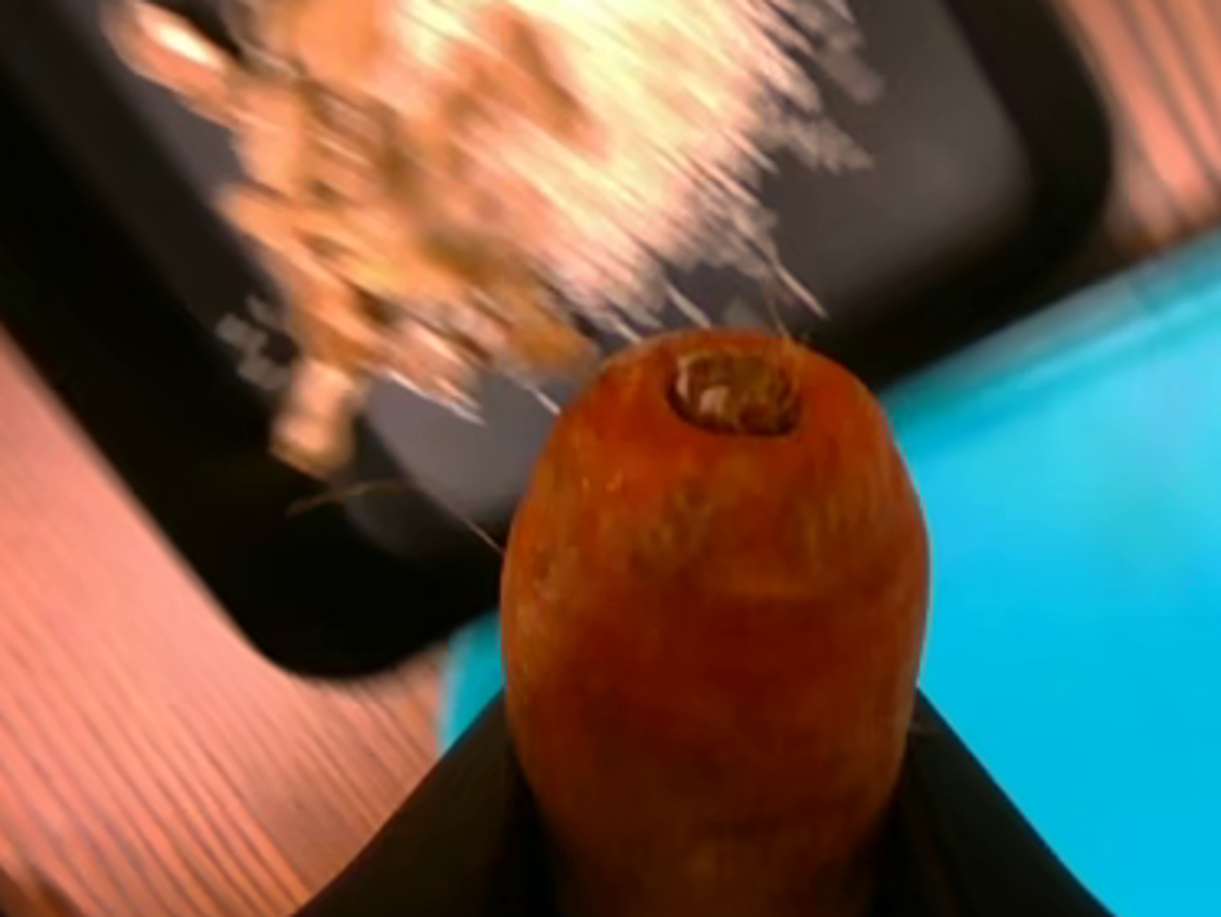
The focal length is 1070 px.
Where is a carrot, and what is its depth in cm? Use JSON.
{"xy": [715, 597], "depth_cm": 6.4}
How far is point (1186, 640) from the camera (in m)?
0.232
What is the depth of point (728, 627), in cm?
6.4
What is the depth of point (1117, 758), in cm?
24.2
